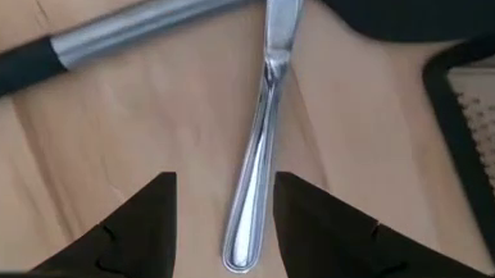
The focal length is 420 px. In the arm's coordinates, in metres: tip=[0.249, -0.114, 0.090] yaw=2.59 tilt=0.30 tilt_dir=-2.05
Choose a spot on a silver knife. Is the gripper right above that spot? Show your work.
Silver knife: pixel (278, 23)
Going straight down, the gripper lands at: (214, 149)
Offset right in the picture ~ 0.029 m
Offset up in the picture ~ 0.061 m
Picture right, in the arm's axes = (cos(yaw), sin(yaw)) = (cos(2.59), sin(2.59)) = (-0.852, 0.524)
Picture up, in the arm's axes = (-sin(yaw), cos(yaw)) = (-0.524, -0.852)
Move = offset right * picture right + offset up * picture up = 0.029 * (-0.852, 0.524) + 0.061 * (-0.524, -0.852) = (-0.057, -0.037) m
Goal = tip + move = (0.249, -0.114) + (-0.057, -0.037) = (0.192, -0.151) m
Distance to move = sqrt((-0.057)**2 + (-0.037)**2) = 0.068 m
Lined up (within 0.02 m)? 0.068 >= 0.02, so no
